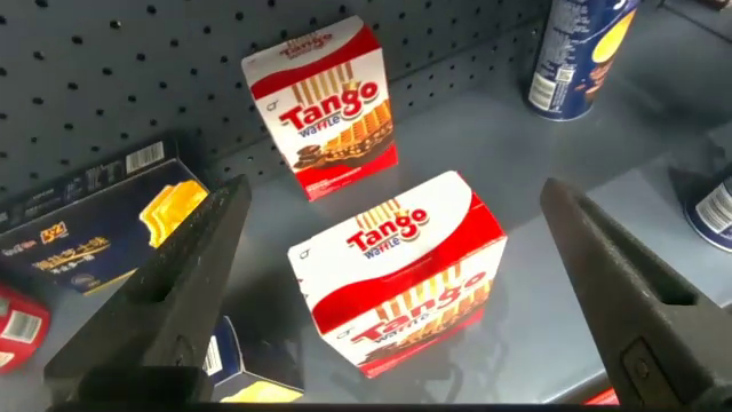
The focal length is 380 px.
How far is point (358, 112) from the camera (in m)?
0.309
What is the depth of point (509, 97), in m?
0.405
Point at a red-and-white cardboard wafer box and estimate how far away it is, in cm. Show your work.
Location: (395, 270)
Opposite edges: (315, 320), (500, 228)
Span in the image = sqrt((500 - 315)^2 + (320 - 228)^2) = 207 px
Real span ≈ 9.6 cm
Distance from the camera = focal length * real span / span in the image = 380 * 9.6 / 207 = 17.6 cm
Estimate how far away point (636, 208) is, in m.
0.318
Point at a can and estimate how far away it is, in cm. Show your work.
Location: (588, 24)
Opposite edges: (542, 45), (611, 64)
Span in the image = sqrt((611 - 542)^2 + (64 - 45)^2) = 72 px
Real span ≈ 6.0 cm
Distance from the camera = focal length * real span / span in the image = 380 * 6.0 / 72 = 31.7 cm
